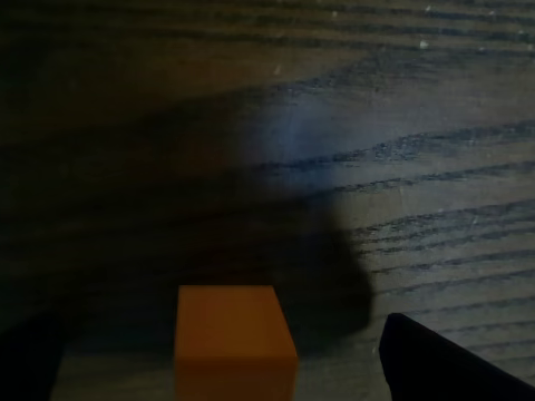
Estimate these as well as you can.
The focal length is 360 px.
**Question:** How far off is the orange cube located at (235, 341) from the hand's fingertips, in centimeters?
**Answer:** 2.0 centimeters

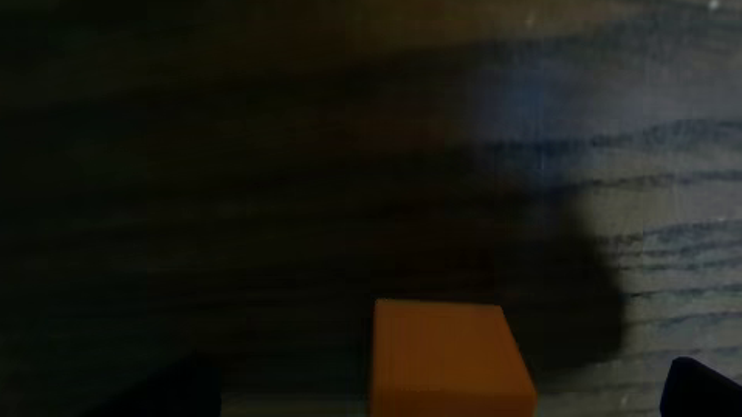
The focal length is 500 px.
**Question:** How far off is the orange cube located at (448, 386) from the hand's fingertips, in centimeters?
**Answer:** 2.0 centimeters

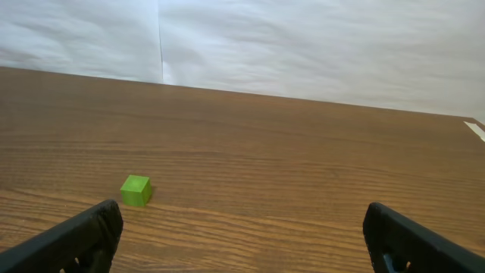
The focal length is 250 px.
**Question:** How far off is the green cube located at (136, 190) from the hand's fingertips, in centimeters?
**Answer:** 23.5 centimeters

